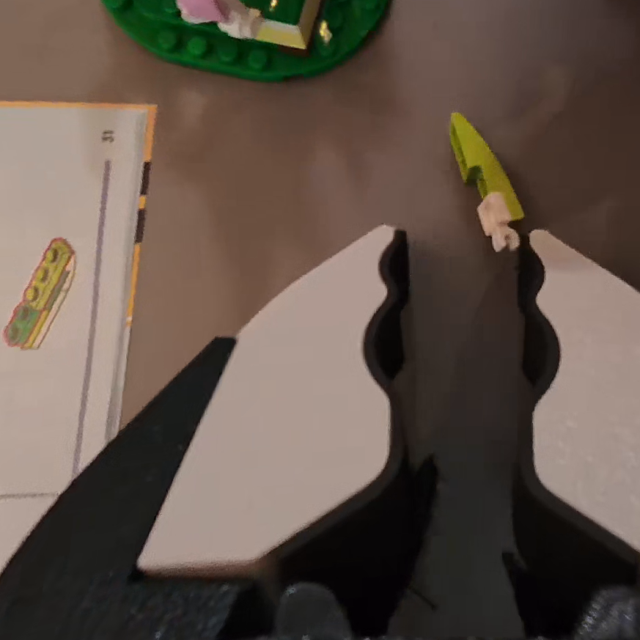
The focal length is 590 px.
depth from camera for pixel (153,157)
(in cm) 16.6 cm
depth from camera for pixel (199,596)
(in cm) 6.7 cm
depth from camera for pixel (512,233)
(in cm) 13.3 cm
